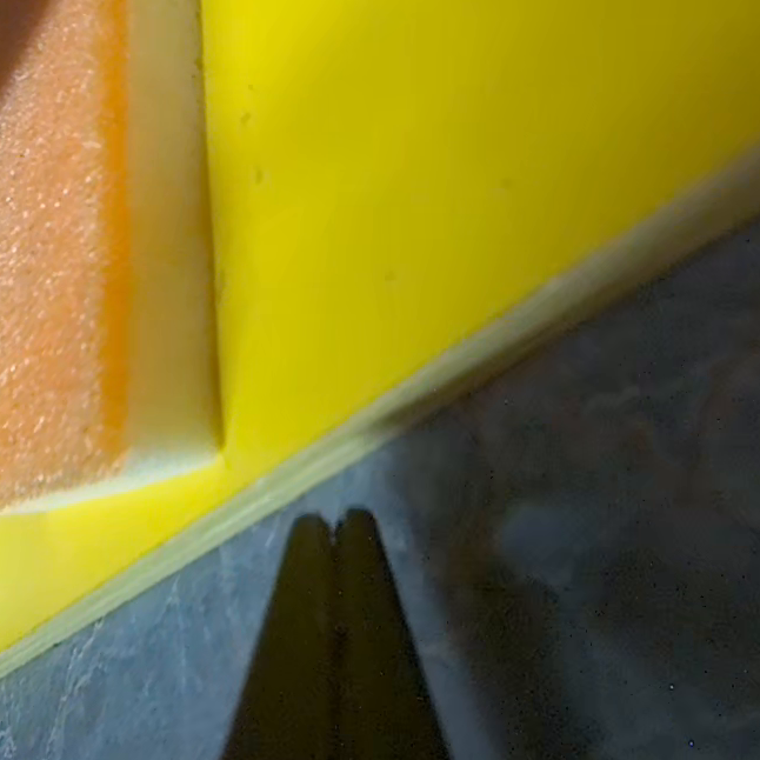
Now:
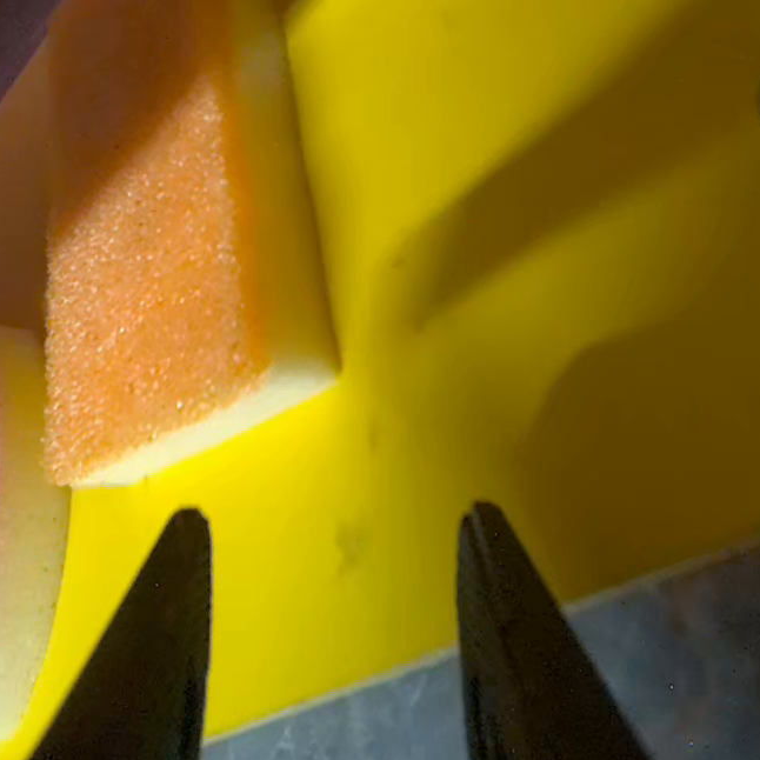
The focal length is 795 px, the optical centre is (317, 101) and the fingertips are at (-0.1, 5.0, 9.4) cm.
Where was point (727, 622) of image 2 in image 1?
[514, 427]
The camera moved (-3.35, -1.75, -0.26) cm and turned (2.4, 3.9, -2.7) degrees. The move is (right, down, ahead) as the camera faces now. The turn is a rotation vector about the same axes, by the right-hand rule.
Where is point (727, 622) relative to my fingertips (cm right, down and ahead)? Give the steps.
Match in image 1: (514, 427)
Lens distortion: small
With the camera's turn undone = (514, 427) rotated by (-2.4, -3.9, 2.7) degrees = (444, 470)
Shift in x = 444 - 727 = -283 px
Pixels from centre = 444 - 317 = 127 px
Depth = (focal length * move right - pixels from centre * move ahead) / shift = (795 * (-3.35) - 127 * (-0.26)) / (-283) = (-2663.25 - (-33.02)) / (-283) = -2630.23 / (-283) = 9.3 cm
Right of the camera ~ 4.8 cm
Down from the camera ~ 5.7 cm
Offset = (right, down, depth) - fingertips = (4.8, 5.7, 9.3) - (-0.1, 5.0, 9.4) = (4.9, 0.7, -0.1) cm
Would closing now pinch that exact spot? maybe
